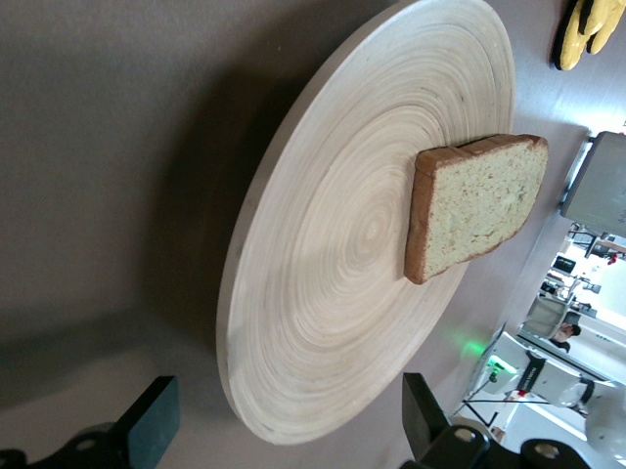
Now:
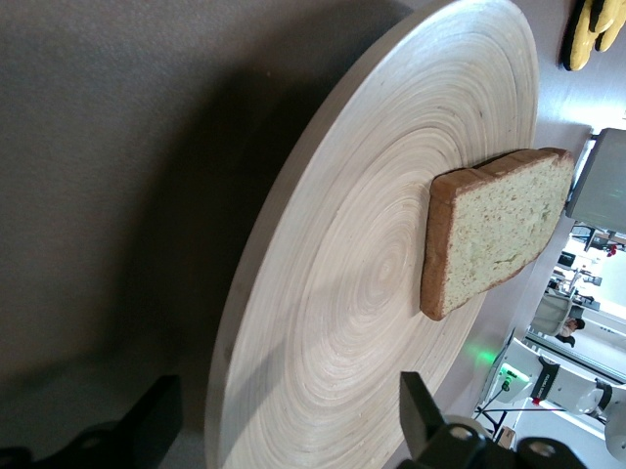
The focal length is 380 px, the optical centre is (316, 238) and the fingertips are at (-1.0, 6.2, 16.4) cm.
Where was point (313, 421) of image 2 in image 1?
[304, 355]
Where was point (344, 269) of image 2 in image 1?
[334, 223]
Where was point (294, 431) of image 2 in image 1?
[287, 357]
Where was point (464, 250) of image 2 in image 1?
[444, 220]
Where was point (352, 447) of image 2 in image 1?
[336, 386]
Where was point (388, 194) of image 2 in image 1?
[376, 161]
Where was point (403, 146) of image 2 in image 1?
[389, 119]
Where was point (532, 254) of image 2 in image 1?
[509, 232]
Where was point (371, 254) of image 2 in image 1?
[359, 213]
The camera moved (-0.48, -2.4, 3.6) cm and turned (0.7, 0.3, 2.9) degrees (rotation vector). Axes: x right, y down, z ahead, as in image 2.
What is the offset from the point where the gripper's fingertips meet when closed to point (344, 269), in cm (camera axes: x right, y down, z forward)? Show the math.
In image 1: (334, 223)
Lens distortion: small
With the camera's turn undone = (334, 223) rotated by (-0.7, -0.3, -2.9) degrees = (331, 227)
Disparity in y = 227 - 269 = -42 px
Pixels from centre = 227 - 238 = -11 px
Depth = (focal length · move down - pixels from centre · move ahead) / disparity = (380 · (-2.4) - (-11) · 3.6) / (-42) = (-912 - (-39.6)) / (-42) = -872.4 / (-42) = 20.8 cm
Right of the camera = (x - centre x) · depth / focal length = (344 - 316) · 20.8 / 380 = 1.5 cm
Down from the camera = (y - centre y) · depth / focal length = (269 - 238) · 20.8 / 380 = 1.7 cm
From the fingertips = (right, down, depth) - fingertips = (1.5, 1.7, 20.8) - (-1.0, 6.2, 16.4) = (2.5, -4.5, 4.4) cm
Between the fingers? no
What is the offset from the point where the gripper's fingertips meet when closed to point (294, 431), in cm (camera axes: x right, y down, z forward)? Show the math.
In image 1: (287, 357)
Lens distortion: small
With the camera's turn undone = (287, 357) rotated by (-0.7, -0.3, -2.9) degrees = (291, 364)
Disparity in y = 364 - 431 = -67 px
Pixels from centre = 364 - 238 = 126 px
Depth = (focal length · move down - pixels from centre · move ahead) / disparity = (380 · (-2.4) - 126 · 3.6) / (-67) = (-912 - 453.6) / (-67) = -1365.6 / (-67) = 20.4 cm
Right of the camera = (x - centre x) · depth / focal length = (294 - 316) · 20.4 / 380 = -1.2 cm
Down from the camera = (y - centre y) · depth / focal length = (431 - 238) · 20.4 / 380 = 10.4 cm
From the fingertips = (right, down, depth) - fingertips = (-1.2, 10.4, 20.4) - (-1.0, 6.2, 16.4) = (-0.2, 4.2, 4.0) cm
Between the fingers? no
